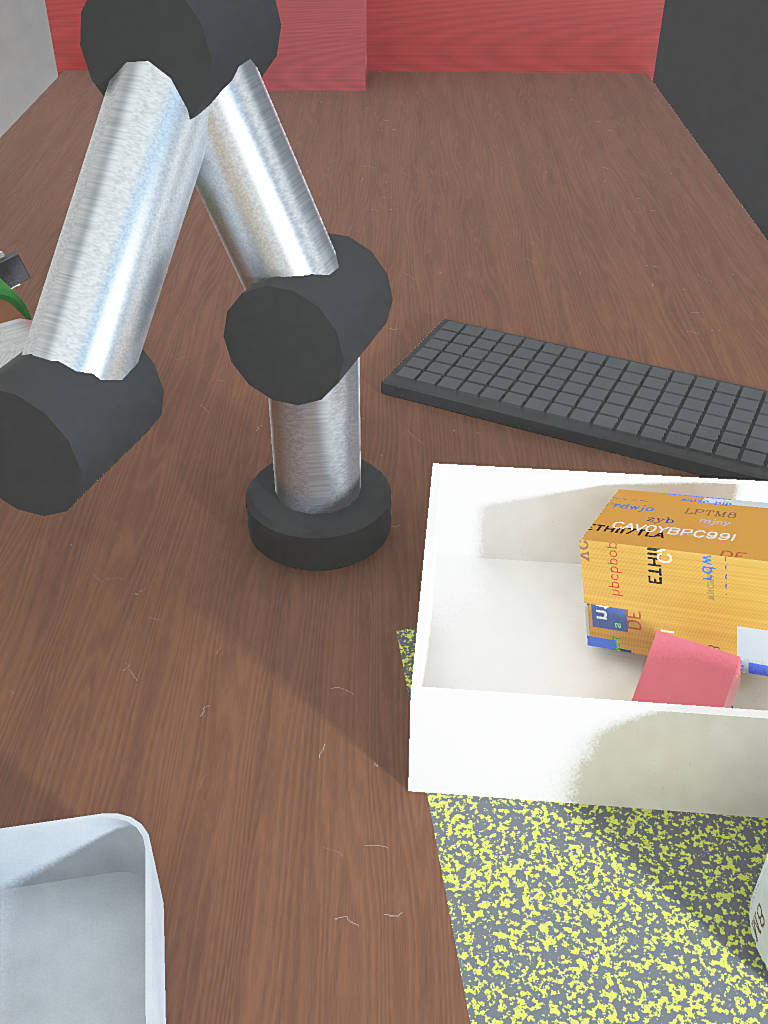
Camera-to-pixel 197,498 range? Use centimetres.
76.6 centimeters
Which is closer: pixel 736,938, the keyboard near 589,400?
pixel 736,938
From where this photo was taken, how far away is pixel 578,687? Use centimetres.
61.2 centimeters
